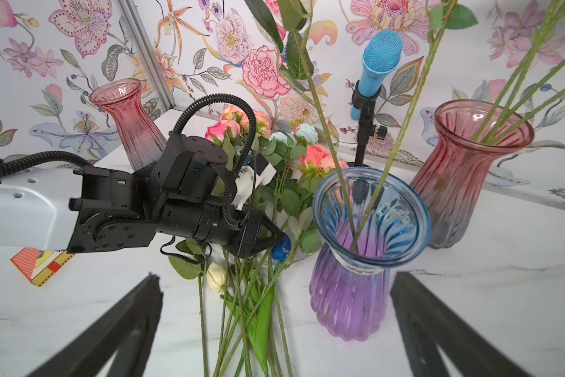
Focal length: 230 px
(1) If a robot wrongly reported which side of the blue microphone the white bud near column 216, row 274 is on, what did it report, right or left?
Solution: right
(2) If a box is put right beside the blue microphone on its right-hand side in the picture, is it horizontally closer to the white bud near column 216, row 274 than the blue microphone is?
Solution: no
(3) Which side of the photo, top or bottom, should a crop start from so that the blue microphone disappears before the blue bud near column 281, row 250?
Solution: top
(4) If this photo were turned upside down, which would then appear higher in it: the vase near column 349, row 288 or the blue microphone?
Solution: the vase
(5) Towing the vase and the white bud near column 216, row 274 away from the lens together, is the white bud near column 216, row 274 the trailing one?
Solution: no
